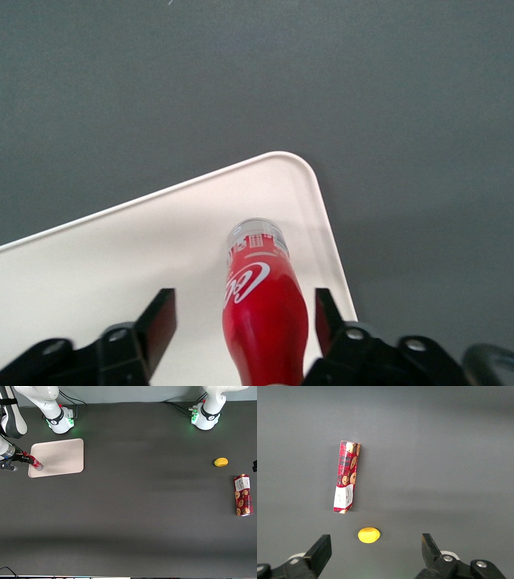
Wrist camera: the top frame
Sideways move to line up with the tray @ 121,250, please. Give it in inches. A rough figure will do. left: 5 inches
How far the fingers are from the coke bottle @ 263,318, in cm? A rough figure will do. 2 centimeters
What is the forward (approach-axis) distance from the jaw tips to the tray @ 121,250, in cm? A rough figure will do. 12 centimeters
